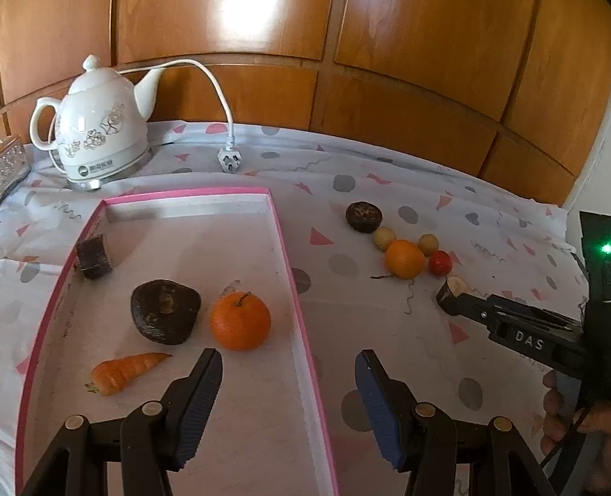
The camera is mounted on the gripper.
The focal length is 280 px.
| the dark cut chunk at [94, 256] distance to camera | 18 centimeters. |
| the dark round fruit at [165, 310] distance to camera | 16 centimeters. |
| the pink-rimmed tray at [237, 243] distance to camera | 25 centimeters. |
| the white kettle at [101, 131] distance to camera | 27 centimeters. |
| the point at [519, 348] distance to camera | 13 centimeters. |
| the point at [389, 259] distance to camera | 26 centimeters. |
